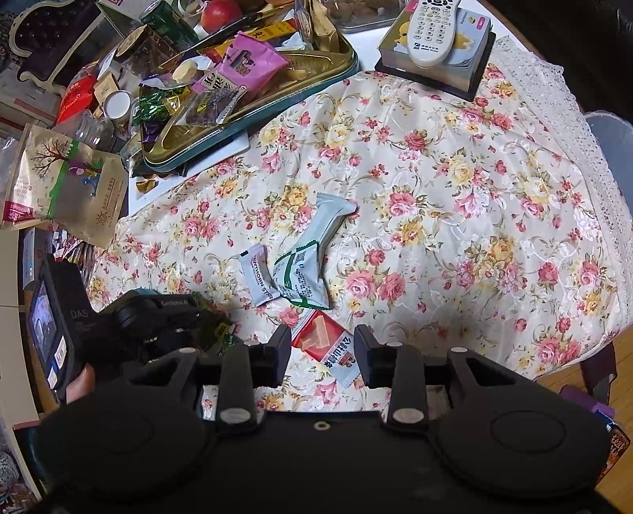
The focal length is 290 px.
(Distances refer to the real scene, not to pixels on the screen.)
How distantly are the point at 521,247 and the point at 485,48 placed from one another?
0.259m

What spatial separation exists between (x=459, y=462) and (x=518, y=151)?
30.3cm

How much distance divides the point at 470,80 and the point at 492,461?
1.116 ft

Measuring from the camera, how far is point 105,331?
15.9cm

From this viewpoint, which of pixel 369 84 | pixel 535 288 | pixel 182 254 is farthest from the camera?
pixel 182 254

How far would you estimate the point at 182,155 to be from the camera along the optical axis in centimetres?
30.7

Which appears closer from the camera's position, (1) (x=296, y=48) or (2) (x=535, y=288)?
(2) (x=535, y=288)

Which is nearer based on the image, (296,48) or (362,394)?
(362,394)

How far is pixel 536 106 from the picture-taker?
23.7 centimetres

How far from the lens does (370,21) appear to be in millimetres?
303

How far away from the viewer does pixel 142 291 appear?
1.065ft

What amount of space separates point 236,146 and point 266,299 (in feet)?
0.599

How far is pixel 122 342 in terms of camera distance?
170 mm

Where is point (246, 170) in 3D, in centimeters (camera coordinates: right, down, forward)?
(-9.2, -10.6, 33.1)

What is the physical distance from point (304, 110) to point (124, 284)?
1.167ft

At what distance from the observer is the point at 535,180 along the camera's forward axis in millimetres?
232

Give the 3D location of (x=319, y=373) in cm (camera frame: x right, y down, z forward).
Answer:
(-0.5, 11.3, 27.8)

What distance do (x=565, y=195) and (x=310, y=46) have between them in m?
0.332

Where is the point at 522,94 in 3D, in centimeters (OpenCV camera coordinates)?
(23.0, -19.2, 24.3)

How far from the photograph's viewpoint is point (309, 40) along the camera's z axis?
278 mm

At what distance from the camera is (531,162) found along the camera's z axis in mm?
235

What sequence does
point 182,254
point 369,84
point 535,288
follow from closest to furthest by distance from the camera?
point 535,288 → point 369,84 → point 182,254

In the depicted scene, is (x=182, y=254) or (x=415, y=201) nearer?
(x=415, y=201)
